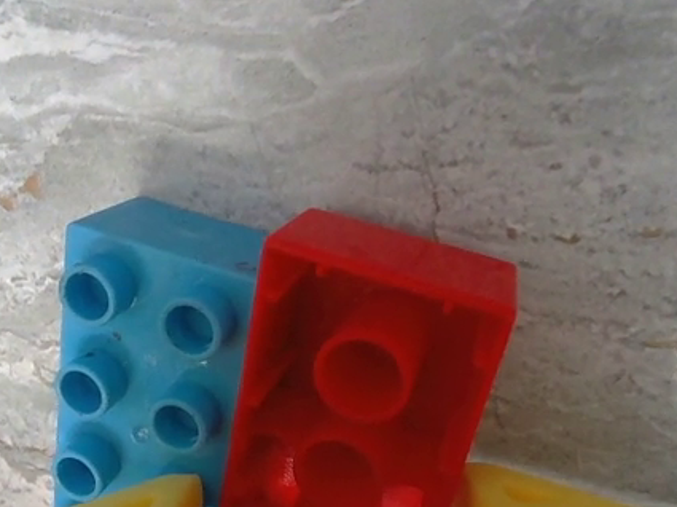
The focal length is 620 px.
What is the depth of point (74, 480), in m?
0.103
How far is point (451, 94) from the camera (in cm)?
8.8
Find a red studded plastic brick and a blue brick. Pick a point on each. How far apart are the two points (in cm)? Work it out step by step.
Red studded plastic brick: at (381, 326), depth ≈ 7.8 cm
Blue brick: at (158, 278), depth ≈ 8.8 cm
Offset in the image plane ≈ 3.1 cm
Depth offset = 8.8 - 7.8 = 1.0 cm
Straight-line distance = sqrt(offset in the image plane^2 + depth offset^2) = sqrt(3.1^2 + 1.0^2) = 3.3 cm
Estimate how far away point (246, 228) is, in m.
0.102
